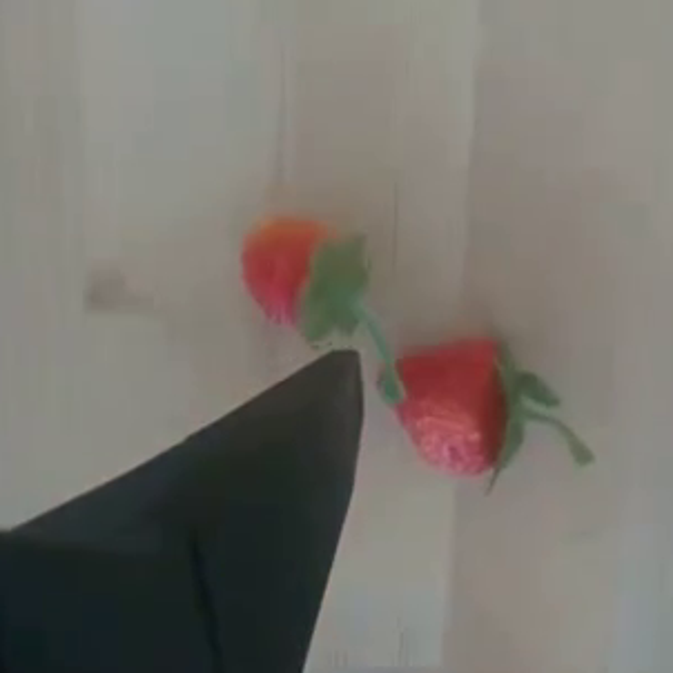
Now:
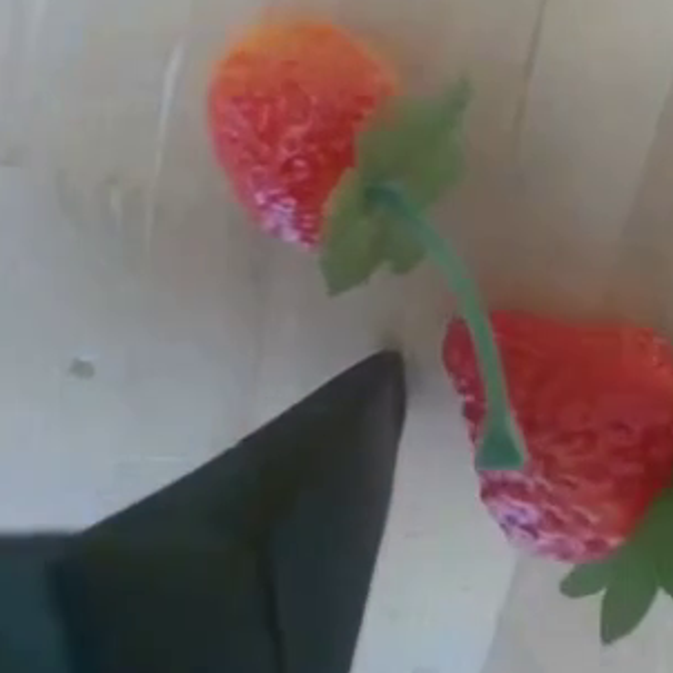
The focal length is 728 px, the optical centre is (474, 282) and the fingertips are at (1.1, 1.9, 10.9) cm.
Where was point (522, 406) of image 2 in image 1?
[419, 388]
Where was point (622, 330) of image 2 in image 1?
[475, 352]
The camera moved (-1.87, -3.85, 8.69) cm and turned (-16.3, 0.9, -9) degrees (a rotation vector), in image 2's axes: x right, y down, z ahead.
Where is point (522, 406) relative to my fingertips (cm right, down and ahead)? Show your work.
Match in image 1: (419, 388)
Lens distortion: small
Corrected for the turn = (419, 388) rotated by (16.3, -0.9, 9) degrees = (408, 169)
Parallax in y = 169 − 406 = -237 px
Pixels from centre = 169 − 282 = -113 px
Depth = (focal length × move down − pixels from centre × move ahead) ÷ parallax = (728 × (-3.85) − (-113) × 8.69) ÷ (-237) = (-2802.8 − (-981.97)) ÷ (-237) = -1820.83 ÷ (-237) = 7.7 cm
Right of the camera = (x − centre x) × depth ÷ focal length = (522 − 474) × 7.7 ÷ 728 = 0.5 cm
Down from the camera = (y − centre y) × depth ÷ focal length = (406 − 282) × 7.7 ÷ 728 = 1.3 cm
Offset = (right, down, depth) − fingertips = (0.5, 1.3, 7.7) − (1.1, 1.9, 10.9) = (-0.6, -0.6, -3.2) cm
If I closed now, would that point be between the fingertips? maybe
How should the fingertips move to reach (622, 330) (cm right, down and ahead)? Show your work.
Match in image 1: (475, 352)
Lens distortion: small
Corrected for the turn = (475, 352) rotated by (16.3, -0.9, 9) degrees = (469, 142)
Parallax in y = 142 − 330 = -188 px
Pixels from centre = 142 − 282 = -140 px
Depth = (focal length × move down − pixels from centre × move ahead) ÷ parallax = (728 × (-3.85) − (-140) × 8.69) ÷ (-188) = (-2802.8 − (-1216.6)) ÷ (-188) = -1586.2 ÷ (-188) = 8.4 cm
Right of the camera = (x − centre x) × depth ÷ focal length = (622 − 474) × 8.4 ÷ 728 = 1.7 cm
Down from the camera = (y − centre y) × depth ÷ focal length = (330 − 282) × 8.4 ÷ 728 = 0.6 cm
Offset = (right, down, depth) − fingertips = (1.7, 0.6, 8.4) − (1.1, 1.9, 10.9) = (0.6, -1.3, -2.5) cm
If I closed now, would that point be between the fingertips? no
